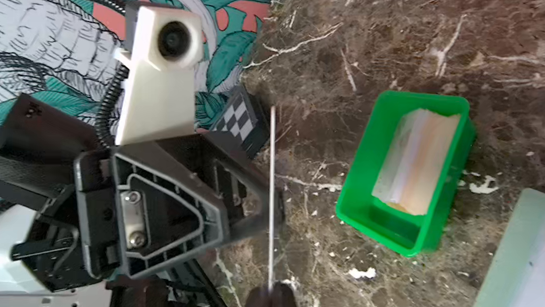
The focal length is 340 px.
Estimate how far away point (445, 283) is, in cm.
27.7
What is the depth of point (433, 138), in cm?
29.8
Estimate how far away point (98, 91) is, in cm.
66.9
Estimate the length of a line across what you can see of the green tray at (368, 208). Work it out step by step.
Physical size ~ 9.6 cm
Edge pixels: (357, 151), (457, 184)
Size in pixels = sqrt((457 - 357)**2 + (184 - 151)**2) = 105 px
